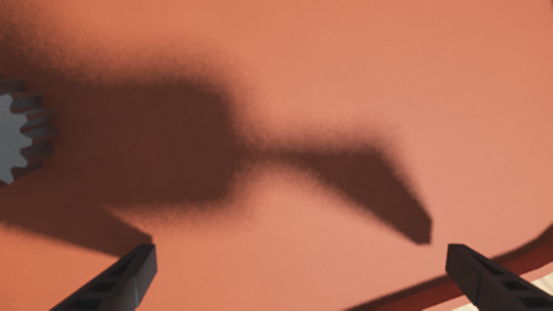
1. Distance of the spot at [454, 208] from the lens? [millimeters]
About 141 mm from the camera.
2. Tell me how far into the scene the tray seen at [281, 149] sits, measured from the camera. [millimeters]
131 mm, roughly.
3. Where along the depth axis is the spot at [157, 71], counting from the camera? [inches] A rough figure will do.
5 in.
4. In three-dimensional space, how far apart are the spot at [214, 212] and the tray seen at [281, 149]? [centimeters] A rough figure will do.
About 3 cm, straight-line.
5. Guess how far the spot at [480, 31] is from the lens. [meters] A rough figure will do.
Approximately 0.13 m.
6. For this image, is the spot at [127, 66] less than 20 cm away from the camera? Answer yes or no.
yes
